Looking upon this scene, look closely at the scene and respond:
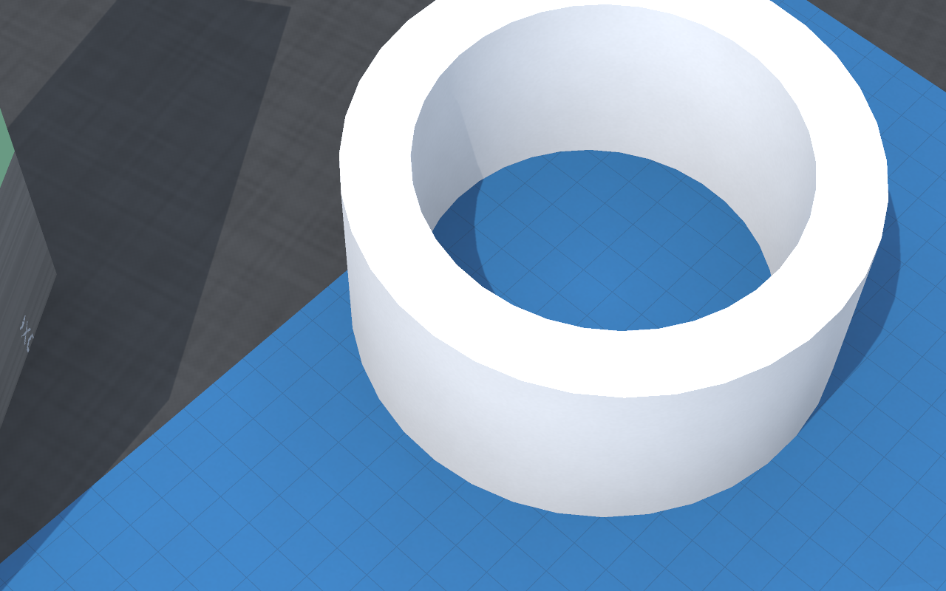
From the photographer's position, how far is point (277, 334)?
0.366 metres

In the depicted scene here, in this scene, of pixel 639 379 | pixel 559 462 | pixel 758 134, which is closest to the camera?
pixel 639 379

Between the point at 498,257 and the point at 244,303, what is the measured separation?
0.179ft

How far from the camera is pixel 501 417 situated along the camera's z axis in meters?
0.320

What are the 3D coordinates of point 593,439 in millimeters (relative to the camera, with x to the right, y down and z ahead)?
(22, 26, 318)

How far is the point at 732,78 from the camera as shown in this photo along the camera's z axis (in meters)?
0.355

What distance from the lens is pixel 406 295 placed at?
31.5cm

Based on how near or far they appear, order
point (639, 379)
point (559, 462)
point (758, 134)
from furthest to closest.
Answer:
point (758, 134) → point (559, 462) → point (639, 379)

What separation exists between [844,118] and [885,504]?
76 mm

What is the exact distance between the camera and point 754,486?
13.73 inches

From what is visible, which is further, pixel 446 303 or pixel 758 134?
pixel 758 134

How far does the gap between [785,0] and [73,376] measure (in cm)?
18.6

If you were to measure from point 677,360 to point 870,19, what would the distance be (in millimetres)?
143

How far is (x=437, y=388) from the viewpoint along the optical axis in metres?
0.325

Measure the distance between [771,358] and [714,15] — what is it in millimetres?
79

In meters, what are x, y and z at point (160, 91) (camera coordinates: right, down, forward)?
(-0.071, -0.046, 0.400)

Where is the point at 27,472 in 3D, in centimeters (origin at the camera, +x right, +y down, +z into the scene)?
(-8.8, 3.5, 34.9)

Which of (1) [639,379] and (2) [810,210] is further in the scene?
(2) [810,210]

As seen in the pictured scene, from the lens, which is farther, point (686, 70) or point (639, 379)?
point (686, 70)

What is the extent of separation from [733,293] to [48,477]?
145mm

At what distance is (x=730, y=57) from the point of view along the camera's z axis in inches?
13.84

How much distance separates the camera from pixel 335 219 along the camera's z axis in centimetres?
38.2

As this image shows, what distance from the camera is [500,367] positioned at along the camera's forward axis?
30.7 cm
